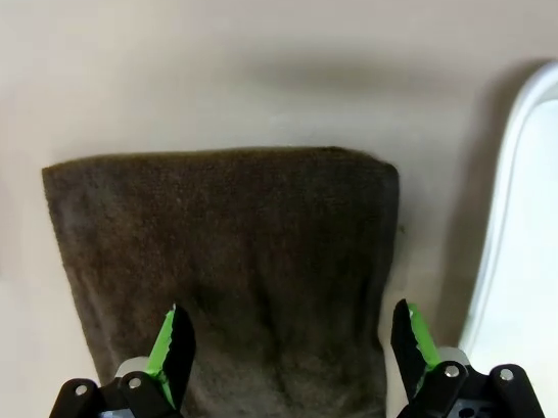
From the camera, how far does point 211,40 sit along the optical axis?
0.496 feet

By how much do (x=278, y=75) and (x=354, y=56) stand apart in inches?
1.30

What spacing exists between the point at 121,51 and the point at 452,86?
152mm

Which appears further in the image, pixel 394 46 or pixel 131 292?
pixel 131 292

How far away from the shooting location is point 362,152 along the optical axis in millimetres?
153

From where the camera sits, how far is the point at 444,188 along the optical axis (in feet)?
0.50

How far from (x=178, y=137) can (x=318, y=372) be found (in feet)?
0.42

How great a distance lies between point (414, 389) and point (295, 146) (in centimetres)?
10.5

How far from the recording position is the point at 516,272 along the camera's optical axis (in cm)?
15.1

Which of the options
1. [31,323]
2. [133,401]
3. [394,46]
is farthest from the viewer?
[31,323]

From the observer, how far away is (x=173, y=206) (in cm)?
16.1

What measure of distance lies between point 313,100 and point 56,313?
0.627 feet

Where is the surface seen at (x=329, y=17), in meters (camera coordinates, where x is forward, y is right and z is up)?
(0.143, 0.021, 0.081)

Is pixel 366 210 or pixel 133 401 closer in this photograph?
pixel 133 401

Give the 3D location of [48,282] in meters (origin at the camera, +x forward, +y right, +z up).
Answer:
(0.191, -0.137, -0.044)

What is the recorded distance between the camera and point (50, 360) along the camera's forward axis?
8.11 inches

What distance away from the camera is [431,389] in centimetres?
7.8

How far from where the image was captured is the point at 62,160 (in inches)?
6.79

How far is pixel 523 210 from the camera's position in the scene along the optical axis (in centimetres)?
14.5

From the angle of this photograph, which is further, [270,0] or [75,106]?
[75,106]

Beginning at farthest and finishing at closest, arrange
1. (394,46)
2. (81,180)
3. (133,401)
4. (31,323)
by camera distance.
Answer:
(31,323) > (81,180) > (394,46) > (133,401)

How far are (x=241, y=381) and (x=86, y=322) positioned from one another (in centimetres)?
9.2

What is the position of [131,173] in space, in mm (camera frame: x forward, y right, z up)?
(161, -67, 16)
